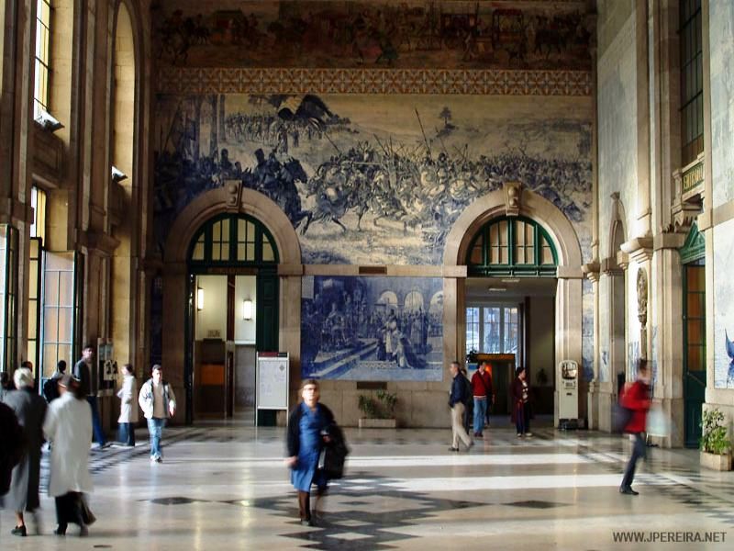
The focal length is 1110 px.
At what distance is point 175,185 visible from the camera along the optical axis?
28391mm

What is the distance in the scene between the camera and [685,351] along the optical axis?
71.5ft

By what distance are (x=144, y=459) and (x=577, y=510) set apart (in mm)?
8383

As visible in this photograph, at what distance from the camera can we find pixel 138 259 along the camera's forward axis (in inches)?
1055

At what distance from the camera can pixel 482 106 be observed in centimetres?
2855

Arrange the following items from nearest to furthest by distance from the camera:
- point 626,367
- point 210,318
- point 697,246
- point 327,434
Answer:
point 327,434 < point 697,246 < point 626,367 < point 210,318

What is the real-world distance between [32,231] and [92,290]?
224 centimetres

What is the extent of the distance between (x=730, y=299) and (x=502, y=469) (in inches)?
184

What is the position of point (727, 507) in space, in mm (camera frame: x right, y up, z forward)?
(4221, -2715, 13039)

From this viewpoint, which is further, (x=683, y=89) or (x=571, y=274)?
(x=571, y=274)

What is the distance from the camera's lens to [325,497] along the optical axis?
13531mm

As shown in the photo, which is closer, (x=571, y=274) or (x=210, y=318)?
(x=571, y=274)

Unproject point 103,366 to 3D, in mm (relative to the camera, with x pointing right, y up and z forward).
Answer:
(-5609, -1941, 23656)

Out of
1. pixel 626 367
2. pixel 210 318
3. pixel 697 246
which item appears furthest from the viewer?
pixel 210 318

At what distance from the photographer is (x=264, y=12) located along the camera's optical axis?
2875 centimetres

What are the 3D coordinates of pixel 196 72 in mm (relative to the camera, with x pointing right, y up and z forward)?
(-4384, 5235, 28656)

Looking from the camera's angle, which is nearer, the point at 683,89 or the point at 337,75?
the point at 683,89

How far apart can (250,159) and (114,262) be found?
454 cm

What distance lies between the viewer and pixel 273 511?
1252 centimetres

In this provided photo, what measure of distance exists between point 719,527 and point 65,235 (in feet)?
46.0

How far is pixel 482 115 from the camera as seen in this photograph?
2855 cm

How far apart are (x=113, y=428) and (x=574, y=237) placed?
1226cm

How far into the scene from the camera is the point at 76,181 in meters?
21.7
